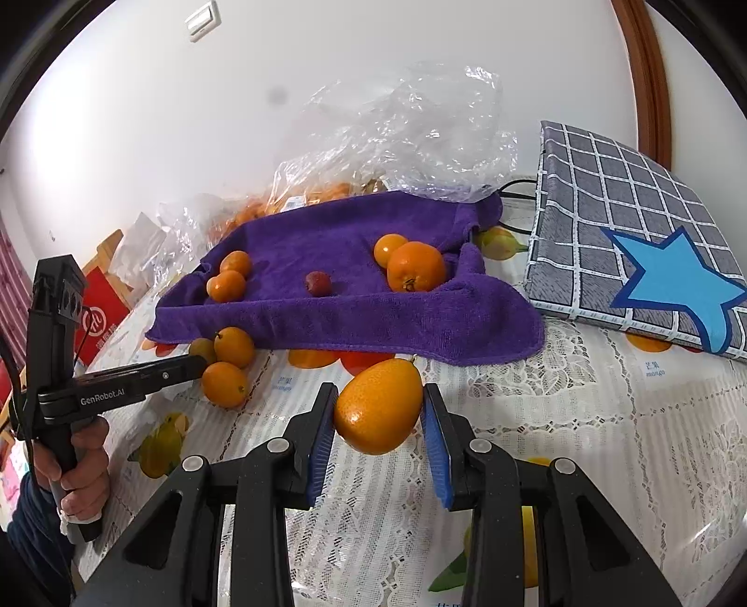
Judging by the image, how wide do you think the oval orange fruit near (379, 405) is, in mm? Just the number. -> 31
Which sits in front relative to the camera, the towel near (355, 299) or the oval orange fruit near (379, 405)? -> oval orange fruit
